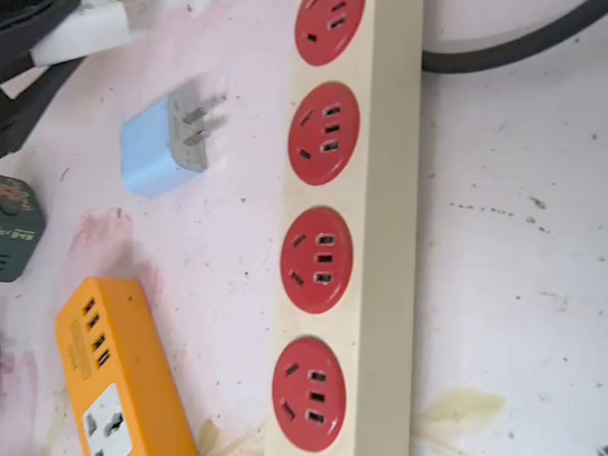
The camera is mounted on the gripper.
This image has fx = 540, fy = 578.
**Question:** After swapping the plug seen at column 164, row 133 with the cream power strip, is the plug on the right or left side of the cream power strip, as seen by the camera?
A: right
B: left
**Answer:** A

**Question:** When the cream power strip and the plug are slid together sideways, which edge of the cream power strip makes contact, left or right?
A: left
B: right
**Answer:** A

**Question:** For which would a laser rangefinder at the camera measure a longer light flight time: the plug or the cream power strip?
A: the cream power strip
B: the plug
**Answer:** B

